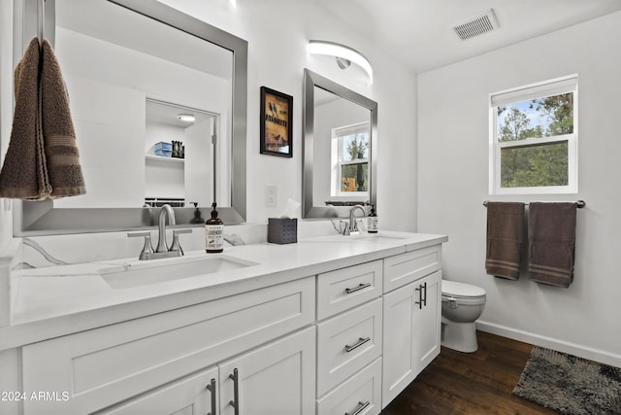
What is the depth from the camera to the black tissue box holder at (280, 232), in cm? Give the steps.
Edges: (267, 230), (297, 230)
Real size parallel to the image plane ≈ 15.3 cm
Apparent size = 297 − 267 = 30 px
Focal length ≈ 310 px
Depth = focal length × real size ÷ apparent size = 310 × 15.3 ÷ 30 = 158.1 cm
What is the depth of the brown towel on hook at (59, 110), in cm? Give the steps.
Edges: (47, 42), (68, 197)
Real size parallel to the image plane ≈ 32.2 cm
Apparent size = √((68 − 47)² + (197 − 42)²) = 156 px
Depth = focal length × real size ÷ apparent size = 310 × 32.2 ÷ 156 = 64.0 cm
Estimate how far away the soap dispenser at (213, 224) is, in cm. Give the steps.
Edges: (214, 202), (214, 253)
Real size parallel to the image plane ≈ 20.3 cm
Apparent size = 253 − 202 = 51 px
Depth = focal length × real size ÷ apparent size = 310 × 20.3 ÷ 51 = 123.4 cm
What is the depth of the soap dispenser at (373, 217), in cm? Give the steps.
Edges: (372, 205), (372, 233)
Real size parallel to the image plane ≈ 19.6 cm
Apparent size = 233 − 205 = 28 px
Depth = focal length × real size ÷ apparent size = 310 × 19.6 ÷ 28 = 217.0 cm
